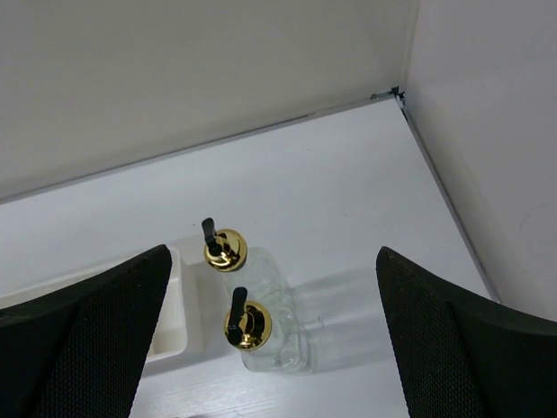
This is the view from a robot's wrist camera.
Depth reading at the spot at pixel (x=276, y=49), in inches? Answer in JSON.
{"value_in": 21.4}
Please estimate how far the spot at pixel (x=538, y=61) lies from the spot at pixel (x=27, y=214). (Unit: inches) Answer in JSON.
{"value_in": 32.7}
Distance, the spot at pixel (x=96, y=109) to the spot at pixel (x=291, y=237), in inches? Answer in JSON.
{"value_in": 15.0}
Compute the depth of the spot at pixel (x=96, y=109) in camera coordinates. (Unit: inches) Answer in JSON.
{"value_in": 22.7}
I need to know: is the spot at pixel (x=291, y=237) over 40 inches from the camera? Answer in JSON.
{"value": false}
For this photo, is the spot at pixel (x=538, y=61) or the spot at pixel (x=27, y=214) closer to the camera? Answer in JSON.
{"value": "spot at pixel (x=538, y=61)"}
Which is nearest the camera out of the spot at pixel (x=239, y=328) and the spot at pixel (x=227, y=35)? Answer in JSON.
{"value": "spot at pixel (x=239, y=328)"}
